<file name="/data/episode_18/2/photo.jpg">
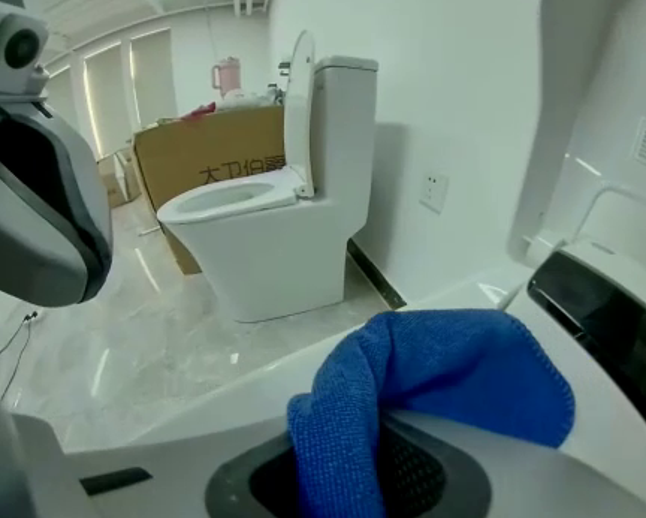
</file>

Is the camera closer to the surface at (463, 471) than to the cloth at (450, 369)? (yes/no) yes
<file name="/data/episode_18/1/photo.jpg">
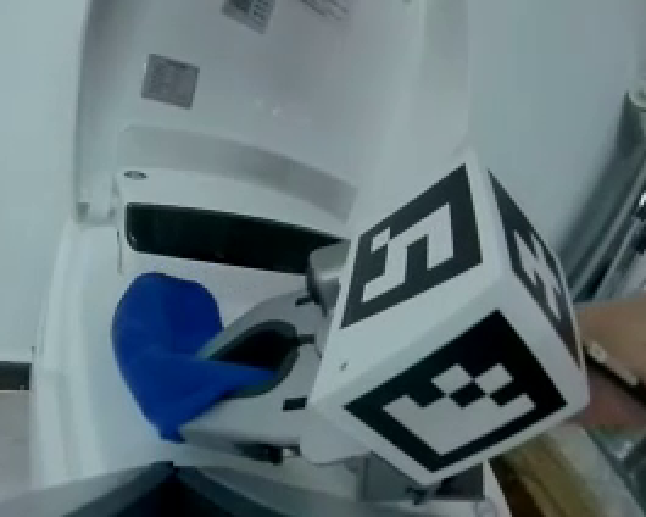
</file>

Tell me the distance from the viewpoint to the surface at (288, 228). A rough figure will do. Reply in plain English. Around 37 cm.
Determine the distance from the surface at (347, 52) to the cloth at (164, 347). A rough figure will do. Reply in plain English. They're about 39 cm apart.
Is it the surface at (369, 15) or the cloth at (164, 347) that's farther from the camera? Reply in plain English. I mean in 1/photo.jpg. The farther one is the surface at (369, 15).
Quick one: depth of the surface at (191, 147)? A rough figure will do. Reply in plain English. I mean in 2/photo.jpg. The surface at (191, 147) sits about 81 cm away.
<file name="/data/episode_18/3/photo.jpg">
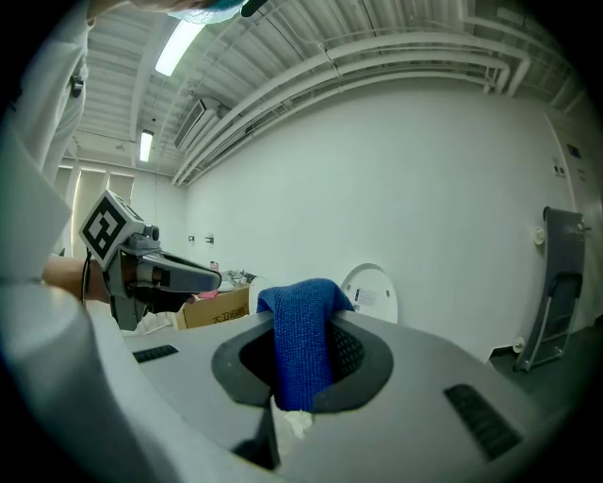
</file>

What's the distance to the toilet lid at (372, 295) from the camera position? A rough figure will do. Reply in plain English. I'd say 87 cm.
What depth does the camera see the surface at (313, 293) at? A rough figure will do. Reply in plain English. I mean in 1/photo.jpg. I'd estimate 18 cm.
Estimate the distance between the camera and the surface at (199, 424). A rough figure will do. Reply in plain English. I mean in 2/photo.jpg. I'd estimate 10 cm.
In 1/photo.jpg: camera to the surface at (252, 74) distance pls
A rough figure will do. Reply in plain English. 35 cm.
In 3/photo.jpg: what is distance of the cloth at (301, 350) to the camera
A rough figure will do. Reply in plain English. Somewhere near 6 cm.
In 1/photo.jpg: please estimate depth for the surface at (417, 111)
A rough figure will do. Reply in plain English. It's roughly 50 cm from the lens.
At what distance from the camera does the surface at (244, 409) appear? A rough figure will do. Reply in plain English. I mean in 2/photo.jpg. Close to 11 cm.
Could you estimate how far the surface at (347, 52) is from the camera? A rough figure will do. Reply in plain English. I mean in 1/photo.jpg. Around 42 cm.
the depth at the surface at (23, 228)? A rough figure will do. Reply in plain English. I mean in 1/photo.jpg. Roughly 39 cm from the viewpoint.
